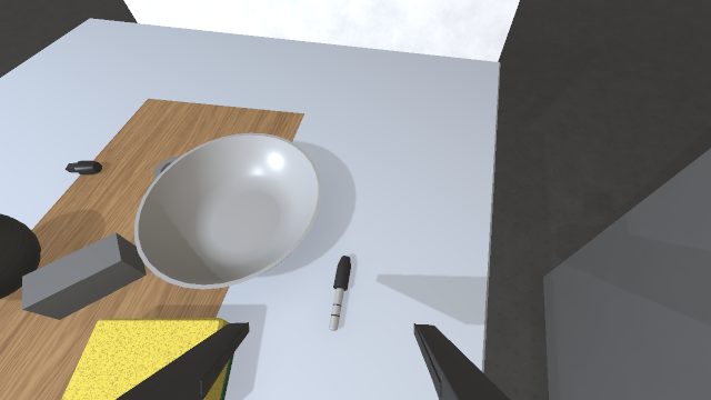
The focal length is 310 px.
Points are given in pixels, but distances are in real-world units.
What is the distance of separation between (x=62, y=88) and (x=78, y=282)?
34.5 centimetres

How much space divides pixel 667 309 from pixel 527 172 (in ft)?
2.19

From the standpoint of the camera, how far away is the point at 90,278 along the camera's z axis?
0.736 feet

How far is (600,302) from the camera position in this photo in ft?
1.89

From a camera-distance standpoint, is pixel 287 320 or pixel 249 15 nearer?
pixel 287 320

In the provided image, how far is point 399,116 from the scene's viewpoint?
0.35 metres

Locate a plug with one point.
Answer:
(340, 289)

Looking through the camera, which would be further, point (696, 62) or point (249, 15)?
point (696, 62)

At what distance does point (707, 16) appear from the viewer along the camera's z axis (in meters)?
1.51

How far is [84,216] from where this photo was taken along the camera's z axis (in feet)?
0.95

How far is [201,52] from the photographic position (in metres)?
0.44

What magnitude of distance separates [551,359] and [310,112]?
773mm

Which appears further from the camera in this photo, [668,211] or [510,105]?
[510,105]

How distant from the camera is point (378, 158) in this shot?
312mm

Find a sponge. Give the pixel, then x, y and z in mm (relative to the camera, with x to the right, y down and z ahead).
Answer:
[138, 355], at (-135, 97, 190)

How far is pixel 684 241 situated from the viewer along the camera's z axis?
1.401 ft

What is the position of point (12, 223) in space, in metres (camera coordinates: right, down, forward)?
(-0.264, 0.018, 0.235)

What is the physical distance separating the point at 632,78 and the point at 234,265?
172.3 cm

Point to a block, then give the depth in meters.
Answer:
(81, 278), 0.222 meters

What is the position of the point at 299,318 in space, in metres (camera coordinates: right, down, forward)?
(-0.042, 0.088, 0.228)

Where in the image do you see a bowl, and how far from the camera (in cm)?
(228, 210), 28.1 cm
